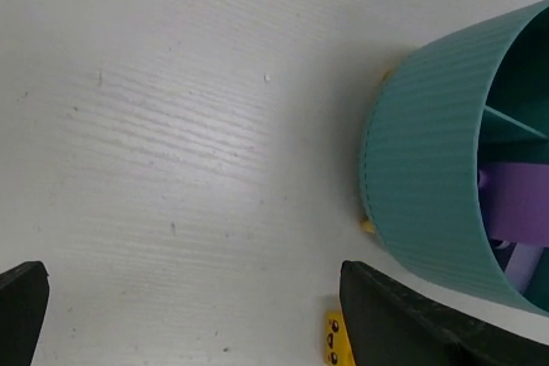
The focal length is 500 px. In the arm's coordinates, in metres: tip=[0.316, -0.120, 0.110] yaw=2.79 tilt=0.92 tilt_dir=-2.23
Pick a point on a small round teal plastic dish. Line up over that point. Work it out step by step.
Small round teal plastic dish: at (513, 86)
Where the gripper would land: (124, 247)
Offset right in the image ~ 0.210 m
Offset up in the image ~ 0.084 m
Image right, in the arm's axes = (cos(yaw), sin(yaw)) = (cos(2.79), sin(2.79)) = (-0.939, 0.344)
Image up, in the arm's axes = (-sin(yaw), cos(yaw)) = (-0.344, -0.939)
Move = offset right * image right + offset up * image up = 0.210 * (-0.939, 0.344) + 0.084 * (-0.344, -0.939) = (-0.226, -0.007) m
Goal = tip + move = (0.316, -0.120) + (-0.226, -0.007) = (0.090, -0.127) m
Distance to move = sqrt((-0.226)**2 + (-0.007)**2) = 0.226 m
Lined up to begin with (within 0.02 m)? 0.226 >= 0.02, so no
